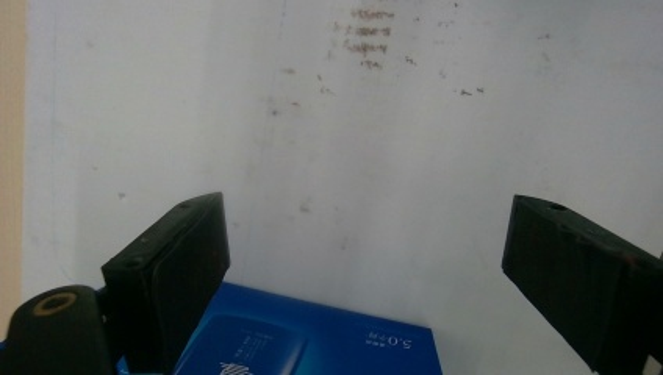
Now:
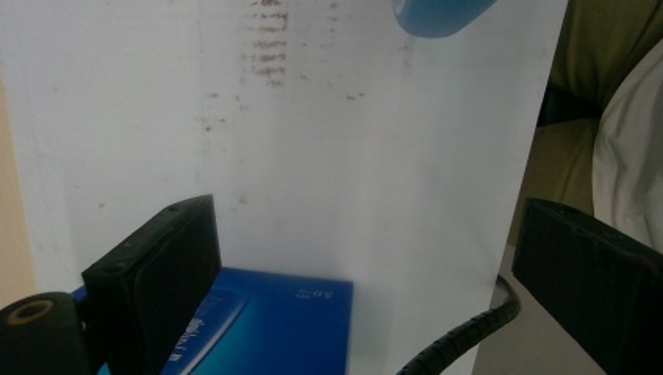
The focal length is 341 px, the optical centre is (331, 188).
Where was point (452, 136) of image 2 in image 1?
[590, 155]
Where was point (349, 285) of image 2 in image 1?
[427, 332]
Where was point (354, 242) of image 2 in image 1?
[440, 278]
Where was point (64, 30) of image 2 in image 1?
out of view
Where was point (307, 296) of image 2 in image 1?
[380, 343]
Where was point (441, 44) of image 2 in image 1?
[595, 36]
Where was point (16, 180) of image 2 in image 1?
[20, 152]
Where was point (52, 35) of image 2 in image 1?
out of view
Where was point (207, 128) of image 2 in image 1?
[273, 112]
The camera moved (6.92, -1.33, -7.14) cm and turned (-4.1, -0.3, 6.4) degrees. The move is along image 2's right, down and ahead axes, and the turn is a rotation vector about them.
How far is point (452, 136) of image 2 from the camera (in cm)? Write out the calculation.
In image 1: (590, 155)
Lens distortion: small
Without the rotation = (590, 155) rotated by (4.1, 0.3, -6.4) degrees = (589, 101)
Parallax in x = 589 - 452 = 137 px
Pixels from centre = 589 - 331 = 258 px
Depth = (focal length × move right - pixels from centre × move ahead) / parallax = (341 × 6.92 - 258 × (-7.14)) / 137 = (2359.72 - (-1842.12)) / 137 = 4201.84 / 137 = 30.7 cm
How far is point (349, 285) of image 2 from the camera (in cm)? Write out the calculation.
In image 1: (427, 332)
Lens distortion: small
Without the rotation = (427, 332) rotated by (4.1, 0.3, -6.4) degrees = (440, 293)
Parallax in x = 440 - 349 = 91 px
Pixels from centre = 440 - 331 = 109 px
Depth = (focal length × move right - pixels from centre × move ahead) / parallax = (341 × 6.92 - 109 × (-7.14)) / 91 = (2359.72 - (-778.26)) / 91 = 3137.98 / 91 = 34.5 cm
